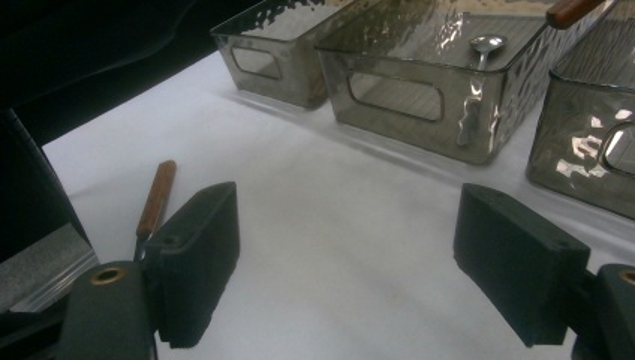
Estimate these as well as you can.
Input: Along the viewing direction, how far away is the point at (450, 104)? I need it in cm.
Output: ~21.3 centimetres
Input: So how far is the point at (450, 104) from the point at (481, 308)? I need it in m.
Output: ~0.125 metres
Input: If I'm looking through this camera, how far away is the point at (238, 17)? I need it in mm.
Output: ~410 millimetres
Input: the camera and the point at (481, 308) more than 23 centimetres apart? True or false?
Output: false
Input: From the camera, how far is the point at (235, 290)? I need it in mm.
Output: ~214 millimetres
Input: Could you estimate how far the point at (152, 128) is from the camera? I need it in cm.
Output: ~41.1 centimetres
